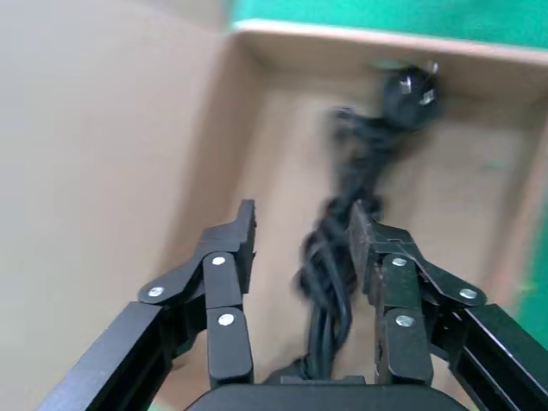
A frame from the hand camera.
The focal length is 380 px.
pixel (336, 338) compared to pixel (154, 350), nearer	pixel (154, 350)
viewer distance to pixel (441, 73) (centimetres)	19.9
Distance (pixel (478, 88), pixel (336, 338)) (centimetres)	15.5
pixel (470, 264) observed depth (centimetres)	20.4
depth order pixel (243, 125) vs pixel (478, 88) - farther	pixel (243, 125)
